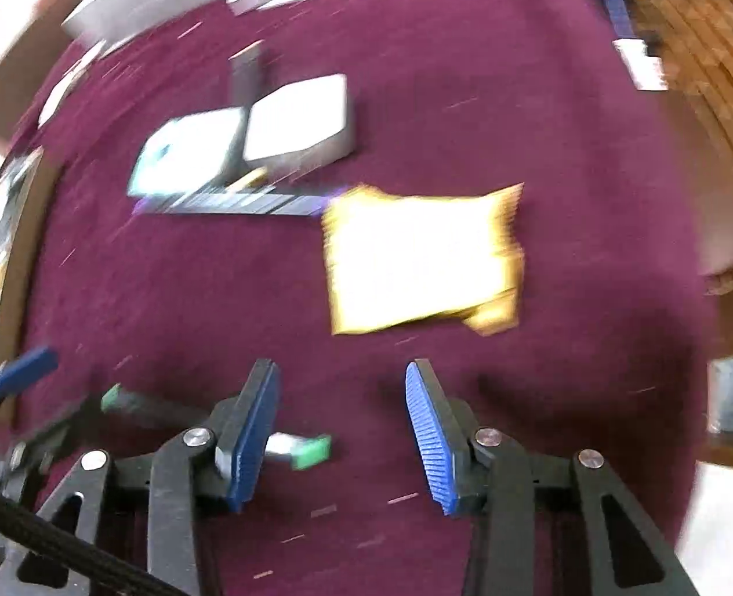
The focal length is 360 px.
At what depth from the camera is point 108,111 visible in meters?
0.28

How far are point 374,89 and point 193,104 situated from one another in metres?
0.15

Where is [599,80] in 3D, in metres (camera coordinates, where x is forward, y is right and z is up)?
(0.168, 0.161, 0.142)

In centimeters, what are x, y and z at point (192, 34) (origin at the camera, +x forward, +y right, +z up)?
(27.5, -18.4, 28.5)

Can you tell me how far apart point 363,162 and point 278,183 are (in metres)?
0.05

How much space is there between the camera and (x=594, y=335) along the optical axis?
144 millimetres

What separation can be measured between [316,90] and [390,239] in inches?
4.24

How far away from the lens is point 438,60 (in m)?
0.20

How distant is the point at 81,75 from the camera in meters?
0.32

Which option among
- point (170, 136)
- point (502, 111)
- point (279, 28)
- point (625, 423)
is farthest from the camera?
point (279, 28)

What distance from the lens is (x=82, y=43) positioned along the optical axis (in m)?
0.39

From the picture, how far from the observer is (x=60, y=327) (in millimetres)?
217

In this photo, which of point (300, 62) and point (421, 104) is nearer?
point (421, 104)

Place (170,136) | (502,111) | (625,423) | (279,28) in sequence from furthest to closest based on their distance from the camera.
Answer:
(279,28) > (170,136) > (502,111) > (625,423)

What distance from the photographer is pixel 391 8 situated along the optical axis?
22.1cm

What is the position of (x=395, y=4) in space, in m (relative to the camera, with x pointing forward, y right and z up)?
(0.222, 0.030, 0.242)

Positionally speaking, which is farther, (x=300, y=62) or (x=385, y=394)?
(x=300, y=62)

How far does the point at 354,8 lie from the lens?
9.05 inches

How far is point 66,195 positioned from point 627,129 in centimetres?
47.7

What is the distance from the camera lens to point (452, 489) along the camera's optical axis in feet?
0.21

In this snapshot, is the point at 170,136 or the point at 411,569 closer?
the point at 411,569

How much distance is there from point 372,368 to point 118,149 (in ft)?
0.97

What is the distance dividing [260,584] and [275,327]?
5.90 inches
